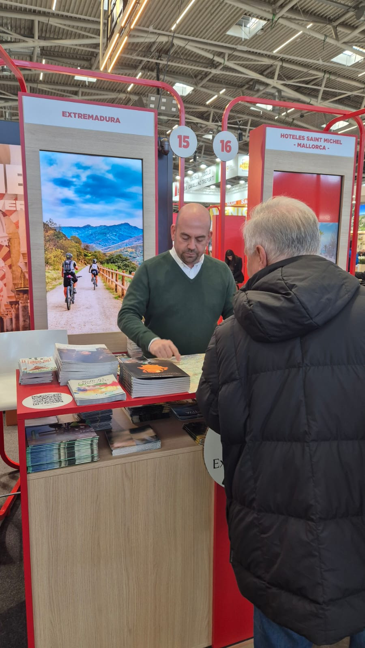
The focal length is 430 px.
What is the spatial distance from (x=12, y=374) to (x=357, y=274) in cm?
690

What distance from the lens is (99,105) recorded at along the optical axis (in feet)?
10.6

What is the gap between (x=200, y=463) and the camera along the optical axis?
175 centimetres

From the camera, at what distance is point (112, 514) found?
162 centimetres

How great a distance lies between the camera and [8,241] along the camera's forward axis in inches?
178

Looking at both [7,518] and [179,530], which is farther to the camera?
[7,518]

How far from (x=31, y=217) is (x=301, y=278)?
8.77ft

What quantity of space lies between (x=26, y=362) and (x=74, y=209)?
5.94ft

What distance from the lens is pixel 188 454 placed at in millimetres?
1731

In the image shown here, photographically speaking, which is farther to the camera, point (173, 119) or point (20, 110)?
point (173, 119)

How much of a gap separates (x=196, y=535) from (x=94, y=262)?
7.81 ft

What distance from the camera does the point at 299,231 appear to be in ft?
3.78

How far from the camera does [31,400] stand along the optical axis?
1.52 m

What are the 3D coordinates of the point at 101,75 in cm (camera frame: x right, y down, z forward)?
(-59, -180, 311)

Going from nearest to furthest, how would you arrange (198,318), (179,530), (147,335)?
1. (179,530)
2. (147,335)
3. (198,318)

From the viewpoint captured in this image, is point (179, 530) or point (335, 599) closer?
point (335, 599)

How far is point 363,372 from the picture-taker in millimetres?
1024

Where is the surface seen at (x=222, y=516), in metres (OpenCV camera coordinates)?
(0.17, 0.80, 1.78)

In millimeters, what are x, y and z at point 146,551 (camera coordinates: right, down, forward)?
(-141, 899, 1692)

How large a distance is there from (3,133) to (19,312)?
1.83 meters

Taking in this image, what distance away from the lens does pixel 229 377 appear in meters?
1.11

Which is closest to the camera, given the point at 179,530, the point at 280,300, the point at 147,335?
the point at 280,300

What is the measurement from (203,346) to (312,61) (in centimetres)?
802
